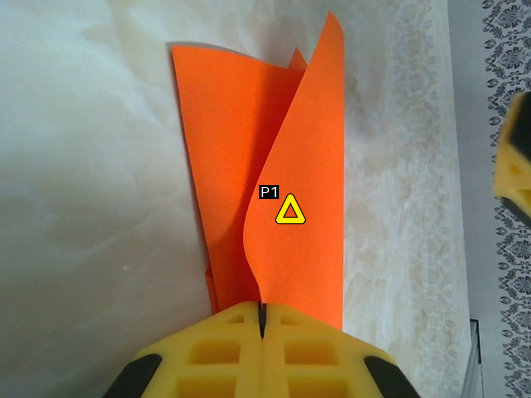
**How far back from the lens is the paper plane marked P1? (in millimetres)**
104 millimeters

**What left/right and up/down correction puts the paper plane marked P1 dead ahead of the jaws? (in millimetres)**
9 millimeters to the right / 25 millimeters up

